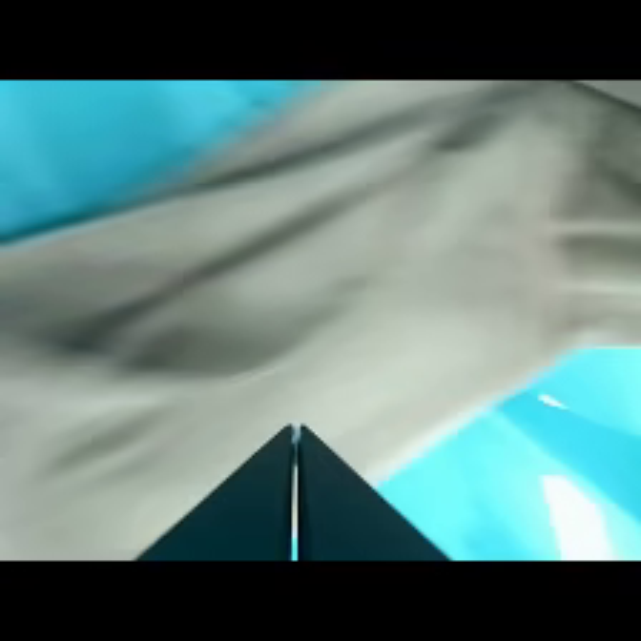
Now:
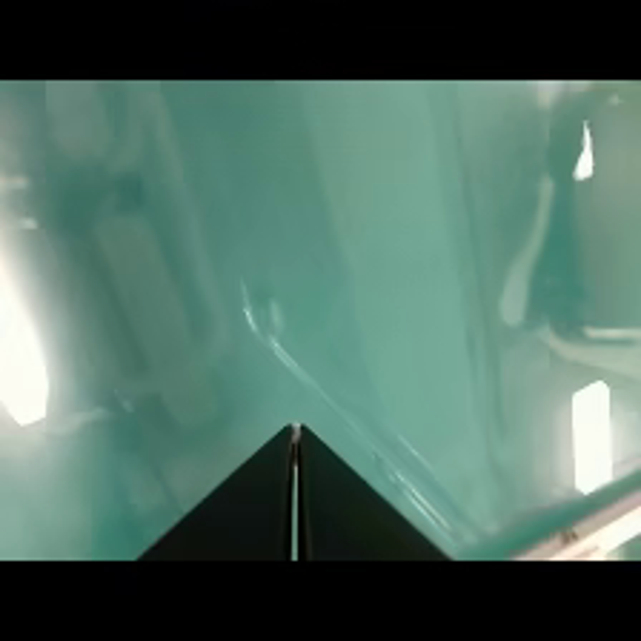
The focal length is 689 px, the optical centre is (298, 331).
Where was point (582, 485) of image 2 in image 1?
out of view
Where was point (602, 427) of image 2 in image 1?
out of view
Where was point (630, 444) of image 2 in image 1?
out of view
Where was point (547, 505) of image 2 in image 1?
out of view
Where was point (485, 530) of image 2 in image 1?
out of view
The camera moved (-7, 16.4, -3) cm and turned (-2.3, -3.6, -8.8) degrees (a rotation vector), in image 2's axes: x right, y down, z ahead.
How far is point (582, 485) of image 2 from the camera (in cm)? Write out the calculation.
In image 1: out of view, so can't triangulate
Depth ≈ 49.0 cm
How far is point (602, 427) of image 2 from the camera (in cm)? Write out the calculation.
In image 1: out of view, so can't triangulate
Depth ≈ 47.6 cm
